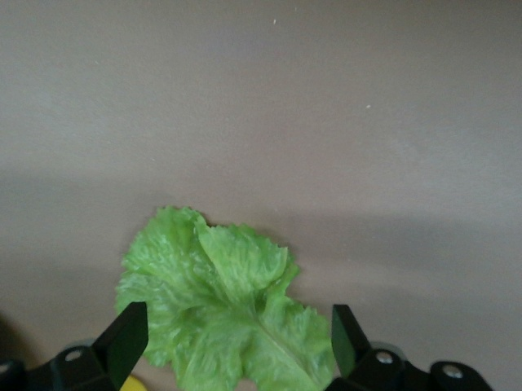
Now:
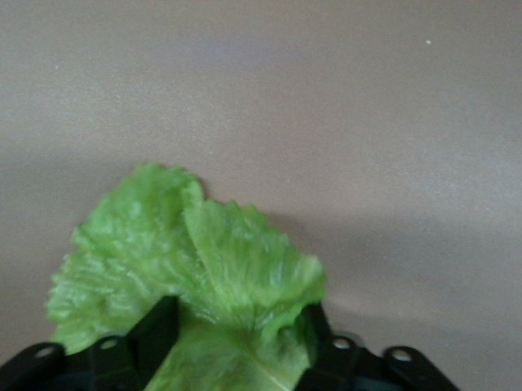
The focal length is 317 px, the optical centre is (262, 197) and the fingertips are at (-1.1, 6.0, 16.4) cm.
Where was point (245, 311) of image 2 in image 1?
[249, 296]
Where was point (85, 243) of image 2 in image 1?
[131, 266]
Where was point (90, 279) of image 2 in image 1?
[138, 290]
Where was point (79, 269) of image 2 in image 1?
[130, 283]
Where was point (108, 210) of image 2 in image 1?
[144, 242]
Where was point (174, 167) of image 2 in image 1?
[185, 207]
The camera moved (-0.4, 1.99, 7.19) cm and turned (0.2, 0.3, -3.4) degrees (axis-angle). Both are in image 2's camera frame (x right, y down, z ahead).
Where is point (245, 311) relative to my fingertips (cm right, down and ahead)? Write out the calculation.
Match in image 1: (249, 296)
Lens distortion: small, but the parallax is too slight for a reliable depth
Depth by eye ≈ 13.2 cm
Right of the camera = (x - centre x) × depth / focal length = (245 - 262) × 13.2 / 317 = -0.7 cm
Down from the camera = (y - centre y) × depth / focal length = (311 - 197) × 13.2 / 317 = 4.7 cm
From the fingertips = (right, down, depth) - fingertips = (-0.7, 4.7, 13.2) - (-1.1, 6.0, 16.4) = (0.4, -1.3, -3.2) cm
Between the fingers? maybe
